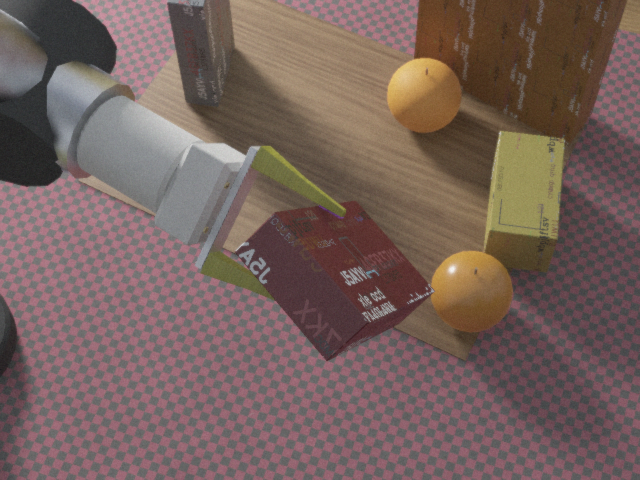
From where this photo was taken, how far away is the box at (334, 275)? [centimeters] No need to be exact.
70cm

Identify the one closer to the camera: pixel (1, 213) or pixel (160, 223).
Pixel (160, 223)

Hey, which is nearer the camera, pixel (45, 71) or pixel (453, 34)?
Pixel (45, 71)

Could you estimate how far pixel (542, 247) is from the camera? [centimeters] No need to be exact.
115cm

